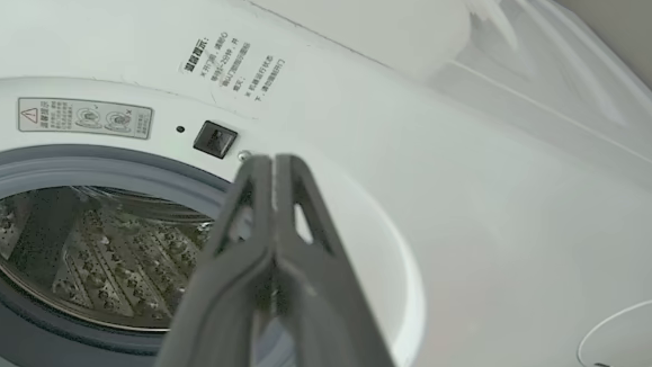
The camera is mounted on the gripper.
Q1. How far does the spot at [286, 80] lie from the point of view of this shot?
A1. Depth: 29.6 cm.

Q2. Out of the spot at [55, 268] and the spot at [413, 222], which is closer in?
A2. The spot at [413, 222] is closer to the camera.

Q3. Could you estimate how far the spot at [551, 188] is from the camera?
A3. The depth is 36.7 cm.

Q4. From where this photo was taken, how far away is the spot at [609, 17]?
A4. Somewhere near 77.0 cm.

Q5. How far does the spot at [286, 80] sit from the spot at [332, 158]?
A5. ~6.1 cm

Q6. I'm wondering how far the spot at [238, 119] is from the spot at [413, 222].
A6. 13.4 cm or so.

